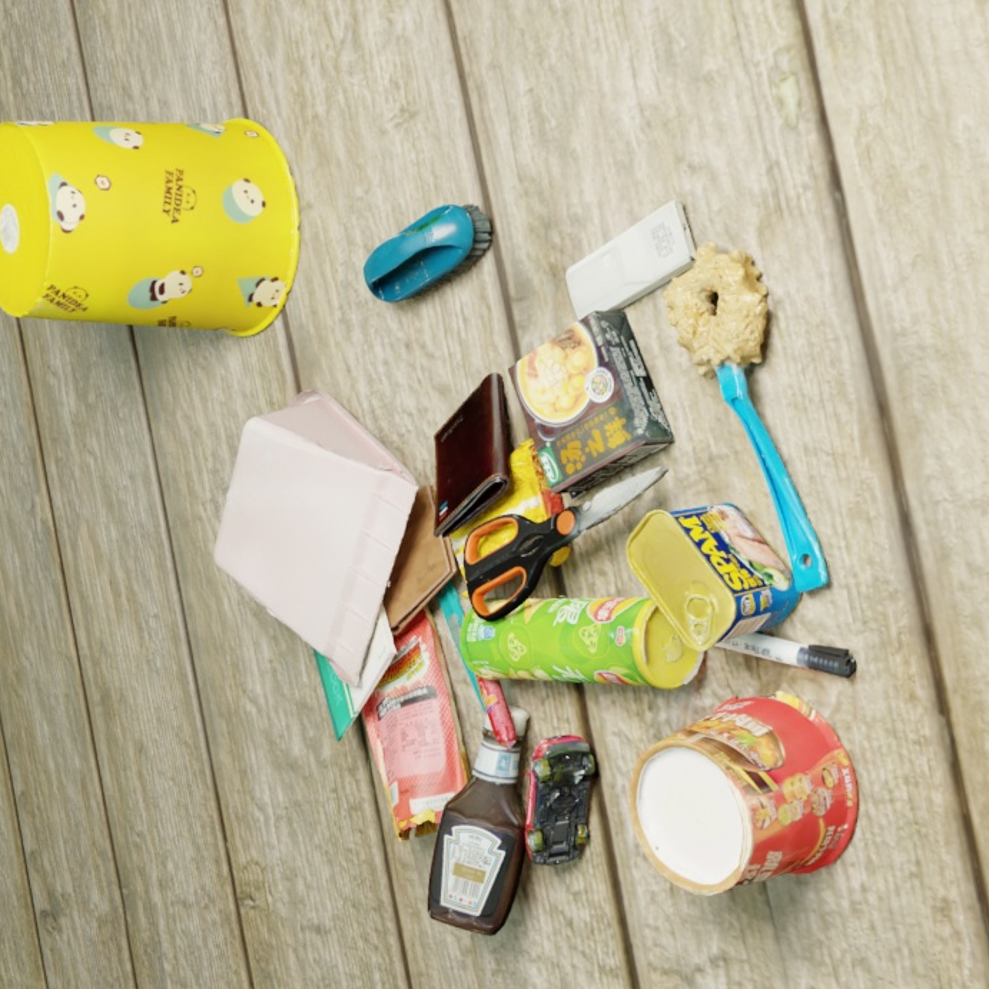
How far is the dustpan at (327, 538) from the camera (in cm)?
129.7
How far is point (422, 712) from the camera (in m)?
1.210
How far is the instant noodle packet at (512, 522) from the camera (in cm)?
112.7
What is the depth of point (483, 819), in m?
1.135
